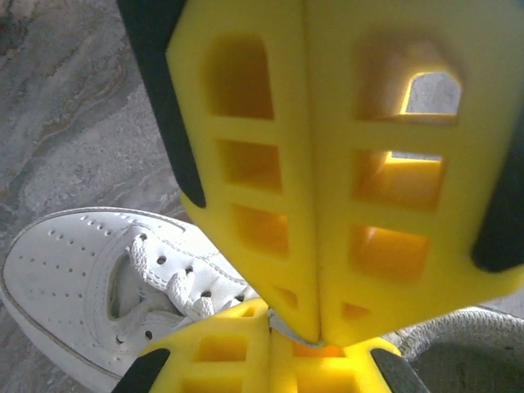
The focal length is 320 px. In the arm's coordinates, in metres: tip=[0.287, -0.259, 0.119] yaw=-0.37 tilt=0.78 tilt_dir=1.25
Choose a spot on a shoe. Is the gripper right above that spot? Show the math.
Shoe: pixel (99, 282)
Spot straight below the gripper: (280, 312)
Offset right in the picture ≈ -0.075 m
Offset up in the picture ≈ 0.013 m
Picture right, in the arm's axes = (cos(yaw), sin(yaw)) = (cos(-0.37), sin(-0.37)) = (0.932, -0.362)
Picture up, in the arm's axes = (-sin(yaw), cos(yaw)) = (0.362, 0.932)
Move = offset right * picture right + offset up * picture up = -0.075 * (0.932, -0.362) + 0.013 * (0.362, 0.932) = (-0.065, 0.039) m
Target = tip + move = (0.287, -0.259) + (-0.065, 0.039) = (0.222, -0.220) m
Distance to move = sqrt((-0.065)^2 + 0.039^2) = 0.076 m
Lined up (within 0.02 m)? 0.076 >= 0.02, so no
